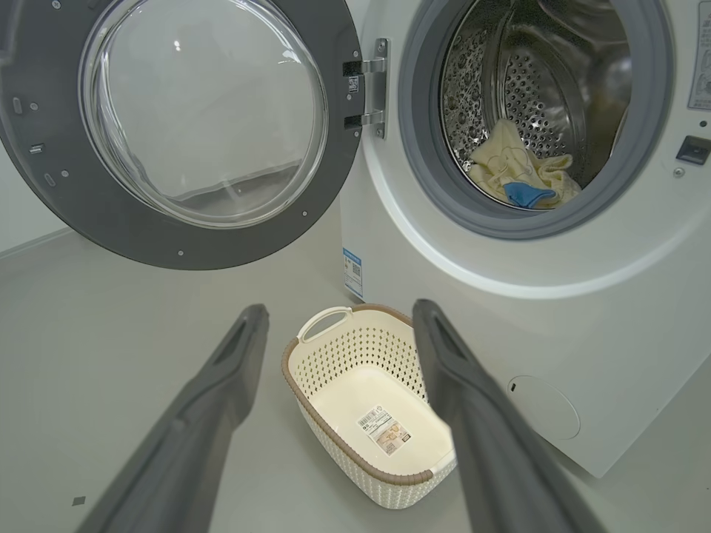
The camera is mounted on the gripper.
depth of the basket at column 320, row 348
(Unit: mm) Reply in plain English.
In camera coordinates, the basket at column 320, row 348 has a depth of 635 mm.
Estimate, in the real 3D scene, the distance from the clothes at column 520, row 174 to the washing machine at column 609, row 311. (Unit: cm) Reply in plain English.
A string stretched from the clothes at column 520, row 174 to the washing machine at column 609, row 311 would measure 29.5 cm.
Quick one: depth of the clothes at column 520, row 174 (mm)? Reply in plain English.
The clothes at column 520, row 174 is at a depth of 629 mm.
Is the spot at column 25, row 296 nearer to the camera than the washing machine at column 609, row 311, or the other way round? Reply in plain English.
From the camera's viewpoint, the closer of the washing machine at column 609, row 311 and the spot at column 25, row 296 is the washing machine at column 609, row 311.
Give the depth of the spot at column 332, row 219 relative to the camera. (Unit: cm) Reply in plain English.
In camera coordinates, the spot at column 332, row 219 has a depth of 120.4 cm.
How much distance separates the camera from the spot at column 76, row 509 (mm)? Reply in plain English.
The spot at column 76, row 509 appears at a camera distance of 508 mm.
